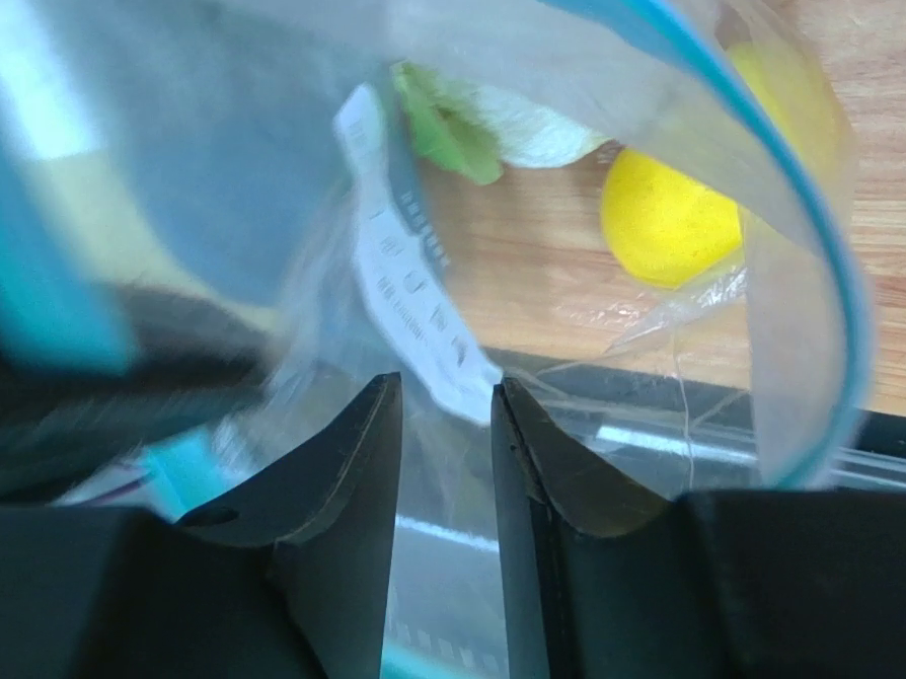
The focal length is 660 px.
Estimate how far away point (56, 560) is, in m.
0.03
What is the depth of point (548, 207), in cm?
32.8
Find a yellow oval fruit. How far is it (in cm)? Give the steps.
Pixel: (672, 229)
Endpoints: (602, 196), (722, 257)
Size in pixels = sqrt((722 - 602)**2 + (257 - 196)**2) = 135 px
Physical size ~ 5.3 cm
Distance = focal length * physical size / size in pixels = 660 * 5.3 / 135 = 25.9 cm
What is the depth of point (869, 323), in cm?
29.7
